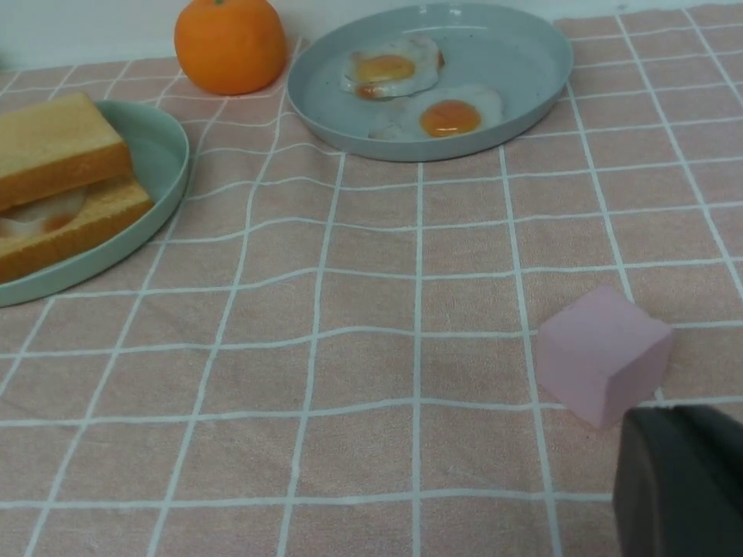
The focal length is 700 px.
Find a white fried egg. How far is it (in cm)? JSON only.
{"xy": [32, 220], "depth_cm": 37.5}
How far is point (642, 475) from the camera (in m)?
0.091
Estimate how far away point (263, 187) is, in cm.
41.6
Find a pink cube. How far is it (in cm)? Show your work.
Position in the image: (600, 351)
Edges: (554, 314), (651, 394)
Size in pixels = sqrt((651 - 554)^2 + (394 - 314)^2) = 126 px
Physical size: about 4.9 cm
Distance = focal length * physical size / size in pixels = 700 * 4.9 / 126 = 27.2 cm
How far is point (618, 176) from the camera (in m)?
0.380
